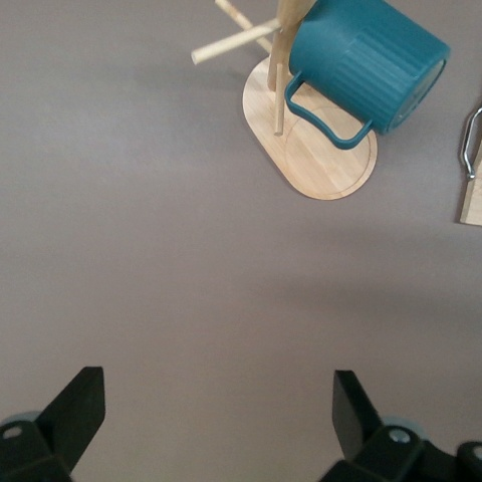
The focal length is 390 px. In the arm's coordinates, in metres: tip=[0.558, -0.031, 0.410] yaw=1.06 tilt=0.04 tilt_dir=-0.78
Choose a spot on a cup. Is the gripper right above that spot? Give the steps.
Cup: pixel (372, 59)
Spot straight below the gripper: (240, 250)
Gap right in the picture ≈ 0.104 m
Gap up in the picture ≈ 0.177 m
Picture right, in the arm's axes = (cos(yaw), sin(yaw)) = (cos(1.06), sin(1.06)) = (0.489, 0.872)
Picture up, in the arm's axes = (-sin(yaw), cos(yaw)) = (-0.872, 0.489)
Move = gap right × picture right + gap up × picture up = 0.104 × (0.489, 0.872) + 0.177 × (-0.872, 0.489) = (-0.103, 0.177) m
New position = tip + move = (0.558, -0.031) + (-0.103, 0.177) = (0.455, 0.146) m
Distance to move = √((-0.103)² + 0.177²) = 0.205 m
Lined up (within 0.02 m)? 0.205 ≥ 0.02, so no
